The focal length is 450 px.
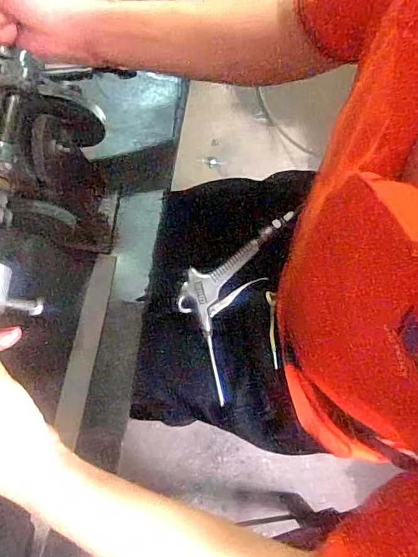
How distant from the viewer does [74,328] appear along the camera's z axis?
448 mm

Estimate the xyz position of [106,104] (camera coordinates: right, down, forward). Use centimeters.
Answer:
(-12.0, -20.4, 52.2)

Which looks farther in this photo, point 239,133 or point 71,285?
point 239,133

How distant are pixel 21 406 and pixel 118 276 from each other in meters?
0.210

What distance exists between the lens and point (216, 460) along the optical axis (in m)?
0.981

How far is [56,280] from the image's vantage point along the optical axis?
0.450m

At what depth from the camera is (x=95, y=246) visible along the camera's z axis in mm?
468

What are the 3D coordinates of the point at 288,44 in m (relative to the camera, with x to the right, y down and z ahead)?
(0.076, -0.225, 0.429)

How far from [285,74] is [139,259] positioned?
24.0 centimetres

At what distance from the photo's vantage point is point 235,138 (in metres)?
1.214

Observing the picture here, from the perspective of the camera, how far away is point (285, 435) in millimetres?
558

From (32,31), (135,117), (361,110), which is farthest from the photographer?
(135,117)

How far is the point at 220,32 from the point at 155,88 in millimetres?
136

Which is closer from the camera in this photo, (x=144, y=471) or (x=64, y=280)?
(x=64, y=280)

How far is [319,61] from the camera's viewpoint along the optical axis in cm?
43.1

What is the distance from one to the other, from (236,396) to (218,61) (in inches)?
14.81

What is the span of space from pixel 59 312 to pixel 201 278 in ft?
0.601

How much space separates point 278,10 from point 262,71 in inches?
2.10

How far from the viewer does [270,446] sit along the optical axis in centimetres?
57.0

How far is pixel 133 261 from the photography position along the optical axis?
474mm

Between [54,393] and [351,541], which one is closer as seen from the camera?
[351,541]

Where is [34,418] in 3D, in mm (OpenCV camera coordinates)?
(-108, 87, 277)

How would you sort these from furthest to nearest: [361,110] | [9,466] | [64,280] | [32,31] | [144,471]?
[144,471], [64,280], [32,31], [361,110], [9,466]
